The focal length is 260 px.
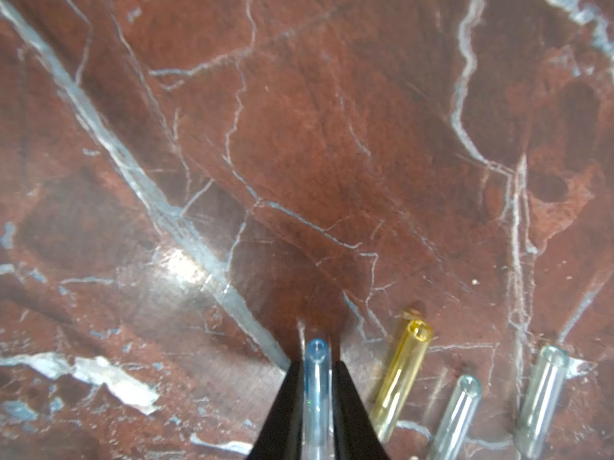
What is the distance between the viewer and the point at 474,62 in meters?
0.07

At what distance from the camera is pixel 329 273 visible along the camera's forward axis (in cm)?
8.9

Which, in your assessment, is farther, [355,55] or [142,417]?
[142,417]

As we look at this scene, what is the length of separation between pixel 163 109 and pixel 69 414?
0.11 m

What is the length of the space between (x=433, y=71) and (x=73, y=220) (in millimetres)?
115

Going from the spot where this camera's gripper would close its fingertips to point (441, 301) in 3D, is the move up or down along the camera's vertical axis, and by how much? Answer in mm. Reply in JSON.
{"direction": "up", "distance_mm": 25}

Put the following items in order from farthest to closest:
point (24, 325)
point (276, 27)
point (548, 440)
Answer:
1. point (548, 440)
2. point (24, 325)
3. point (276, 27)

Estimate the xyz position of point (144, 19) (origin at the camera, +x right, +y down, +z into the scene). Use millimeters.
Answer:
(-41, -51, 68)

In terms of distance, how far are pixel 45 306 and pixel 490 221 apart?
0.15m

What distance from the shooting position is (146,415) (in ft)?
0.33

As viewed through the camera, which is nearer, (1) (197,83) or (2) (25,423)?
(1) (197,83)

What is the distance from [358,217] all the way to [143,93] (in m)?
0.07

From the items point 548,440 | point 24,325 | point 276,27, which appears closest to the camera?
point 276,27

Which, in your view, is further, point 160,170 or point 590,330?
point 590,330

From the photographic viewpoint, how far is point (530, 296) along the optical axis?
0.310 feet

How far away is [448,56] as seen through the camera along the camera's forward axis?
7.2cm

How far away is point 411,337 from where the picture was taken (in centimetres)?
9.1

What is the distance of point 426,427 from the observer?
11.0 centimetres

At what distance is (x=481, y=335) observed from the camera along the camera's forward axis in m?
0.10

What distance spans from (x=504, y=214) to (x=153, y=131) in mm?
114

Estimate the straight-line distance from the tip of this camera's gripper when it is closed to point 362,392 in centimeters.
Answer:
2.3

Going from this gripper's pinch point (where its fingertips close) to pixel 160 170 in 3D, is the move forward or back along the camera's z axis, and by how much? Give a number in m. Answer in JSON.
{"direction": "back", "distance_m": 0.018}

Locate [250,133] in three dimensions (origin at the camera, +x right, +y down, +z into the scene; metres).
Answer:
(-0.016, -0.026, 0.076)

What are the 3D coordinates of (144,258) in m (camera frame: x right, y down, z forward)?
(-0.052, 0.009, 0.085)

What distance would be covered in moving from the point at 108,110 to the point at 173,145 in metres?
0.02

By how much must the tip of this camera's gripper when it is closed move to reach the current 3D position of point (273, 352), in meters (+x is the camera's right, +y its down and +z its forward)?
(-0.016, -0.008, 0.001)

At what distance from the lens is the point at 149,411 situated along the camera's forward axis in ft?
0.33
